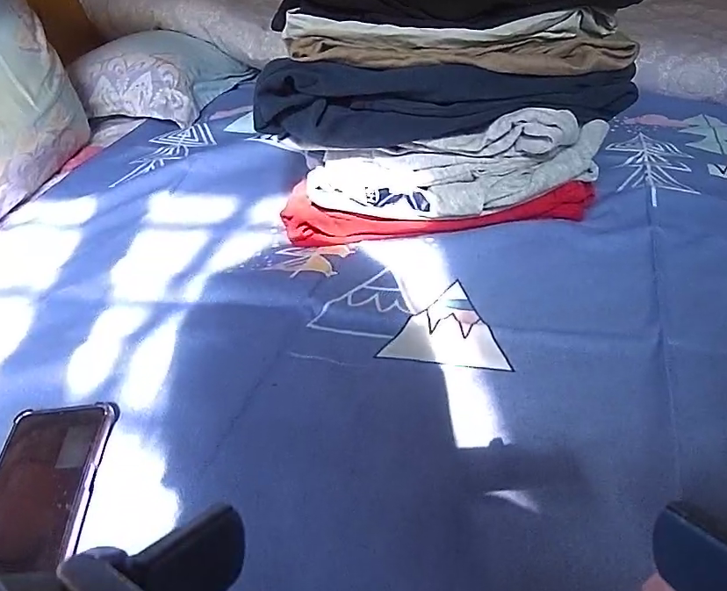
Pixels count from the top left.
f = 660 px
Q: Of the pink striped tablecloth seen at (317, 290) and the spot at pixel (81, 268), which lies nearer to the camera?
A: No pink striped tablecloth in view, so I can't say.
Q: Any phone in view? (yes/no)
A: yes
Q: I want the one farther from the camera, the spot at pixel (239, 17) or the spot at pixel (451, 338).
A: The spot at pixel (239, 17), by depth.
